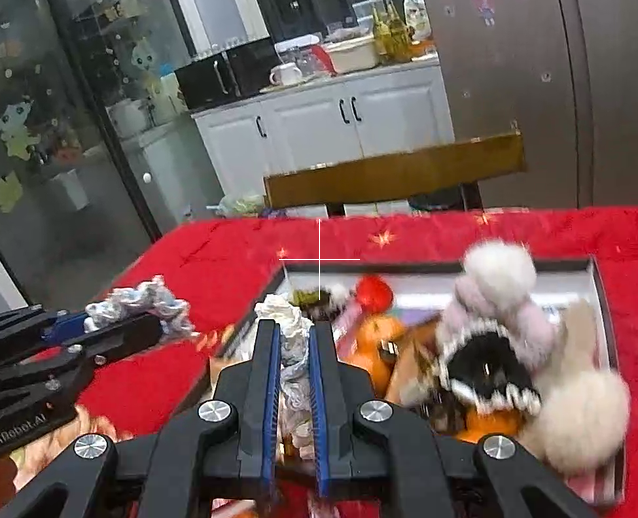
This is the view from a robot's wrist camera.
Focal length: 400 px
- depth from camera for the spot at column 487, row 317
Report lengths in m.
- 0.26m
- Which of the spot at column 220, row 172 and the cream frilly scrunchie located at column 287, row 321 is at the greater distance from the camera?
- the spot at column 220, row 172
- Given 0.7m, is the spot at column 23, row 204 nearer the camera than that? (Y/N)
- N
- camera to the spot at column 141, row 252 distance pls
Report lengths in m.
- 1.93m
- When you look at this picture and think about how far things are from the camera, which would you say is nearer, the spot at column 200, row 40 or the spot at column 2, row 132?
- the spot at column 2, row 132
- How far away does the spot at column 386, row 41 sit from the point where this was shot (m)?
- 1.47m
